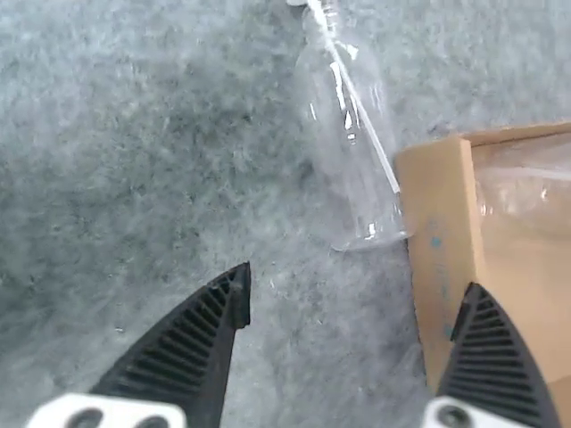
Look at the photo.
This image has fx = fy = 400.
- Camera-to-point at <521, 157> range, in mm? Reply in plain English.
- The distance between the lens and the point at <521, 157> is 247 millimetres.
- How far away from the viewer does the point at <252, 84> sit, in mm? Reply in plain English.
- The estimated depth of the point at <252, 84> from the camera is 205 millimetres.
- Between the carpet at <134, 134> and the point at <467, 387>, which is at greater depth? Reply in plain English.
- Seen from the camera, of the carpet at <134, 134> and the point at <467, 387> the further one is the carpet at <134, 134>.
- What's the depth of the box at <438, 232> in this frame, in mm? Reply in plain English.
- The photo places the box at <438, 232> at a depth of 192 millimetres.
